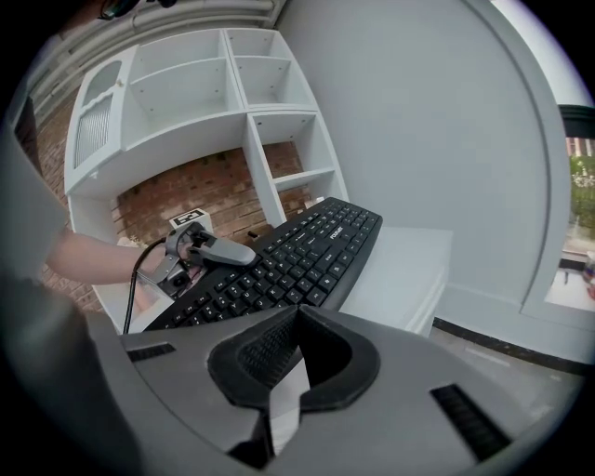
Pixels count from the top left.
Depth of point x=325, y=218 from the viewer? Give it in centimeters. 26.9 centimeters
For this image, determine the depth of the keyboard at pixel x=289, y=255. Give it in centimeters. 19.5 centimeters
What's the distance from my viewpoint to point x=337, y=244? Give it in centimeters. 21.6 centimeters
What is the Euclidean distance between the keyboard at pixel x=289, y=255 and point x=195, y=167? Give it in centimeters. 70.9 centimeters
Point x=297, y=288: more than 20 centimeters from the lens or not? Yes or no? No
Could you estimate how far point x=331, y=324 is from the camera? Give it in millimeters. 72 millimeters
